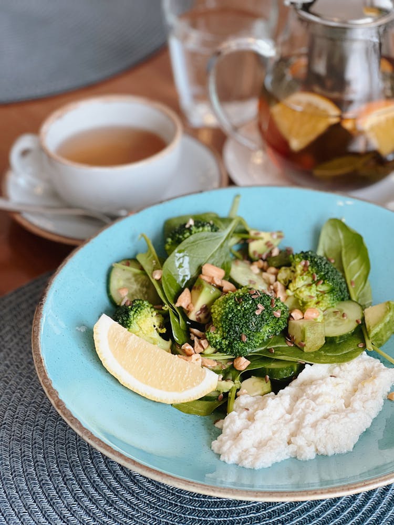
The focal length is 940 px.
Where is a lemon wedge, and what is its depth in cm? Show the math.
Pixel: (149, 366)
Edge pixels: (93, 334), (204, 395)
Size in pixels = √((204 - 93)² + (395 - 334)²) = 127 px
True size ≈ 6.7 cm
Distance from the camera = focal length × true size / size in pixels = 940 × 6.7 / 127 = 49.6 cm
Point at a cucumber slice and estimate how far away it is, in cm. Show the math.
Pixel: (131, 282)
Edge pixels: (110, 270), (161, 300)
Size in pixels = √((161 - 110)² + (300 - 270)²) = 59 px
True size ≈ 3.4 cm
Distance from the camera = focal length × true size / size in pixels = 940 × 3.4 / 59 = 54.2 cm
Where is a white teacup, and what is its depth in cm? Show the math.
Pixel: (98, 177)
Edge pixels: (10, 163), (178, 147)
Size in pixels = √((178 - 10)² + (163 - 147)²) = 169 px
True size ≈ 12.1 cm
Distance from the camera = focal length × true size / size in pixels = 940 × 12.1 / 169 = 67.3 cm
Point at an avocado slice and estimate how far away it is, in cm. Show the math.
Pixel: (203, 300)
Edge pixels: (198, 322), (206, 281)
Size in pixels = √((206 - 198)² + (322 - 281)²) = 42 px
True size ≈ 2.4 cm
Distance from the camera = focal length × true size / size in pixels = 940 × 2.4 / 42 = 53.7 cm
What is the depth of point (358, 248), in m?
0.554
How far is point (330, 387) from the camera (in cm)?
48.4
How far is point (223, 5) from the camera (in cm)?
80.1
